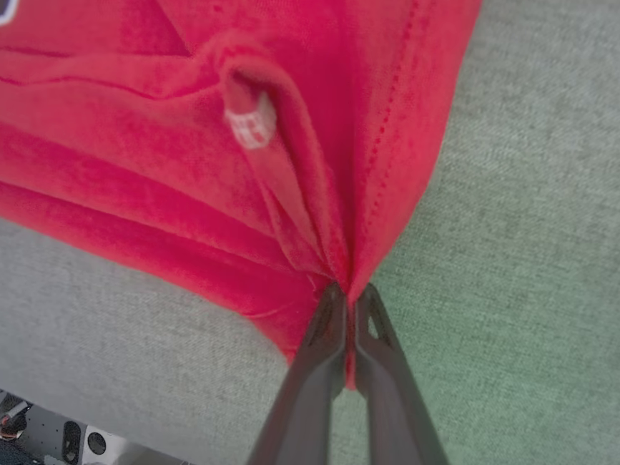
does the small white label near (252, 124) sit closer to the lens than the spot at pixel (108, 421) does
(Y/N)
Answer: Y
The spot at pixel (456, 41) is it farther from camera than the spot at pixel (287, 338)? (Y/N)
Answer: N
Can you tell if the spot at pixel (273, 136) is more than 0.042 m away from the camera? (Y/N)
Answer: Y
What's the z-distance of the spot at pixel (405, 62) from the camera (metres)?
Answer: 0.079 m
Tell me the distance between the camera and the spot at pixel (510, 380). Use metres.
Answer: 0.095 m
